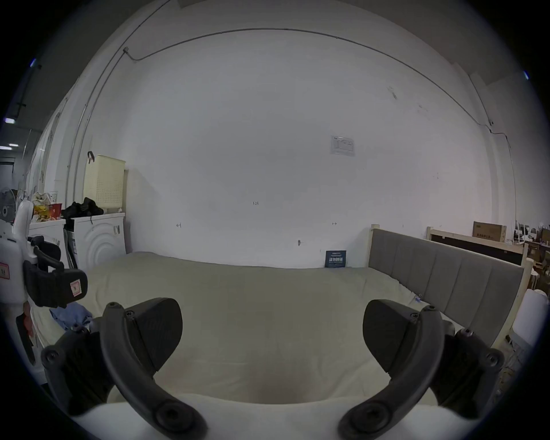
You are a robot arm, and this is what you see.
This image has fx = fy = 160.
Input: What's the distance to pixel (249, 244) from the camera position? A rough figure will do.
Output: 121 cm.
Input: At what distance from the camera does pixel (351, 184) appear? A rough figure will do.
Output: 119 cm.
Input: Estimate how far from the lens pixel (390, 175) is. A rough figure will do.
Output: 119 cm.
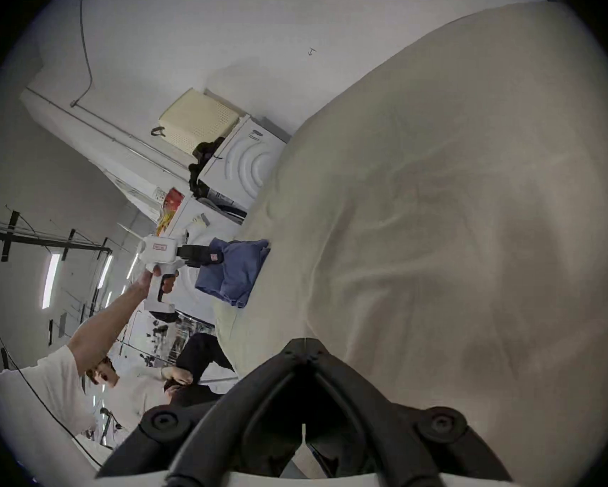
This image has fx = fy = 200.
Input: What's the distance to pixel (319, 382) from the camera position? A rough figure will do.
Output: 7 cm.
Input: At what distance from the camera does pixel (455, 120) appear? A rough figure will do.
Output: 15 cm.
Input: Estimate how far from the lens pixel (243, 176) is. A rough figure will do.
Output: 110 cm.
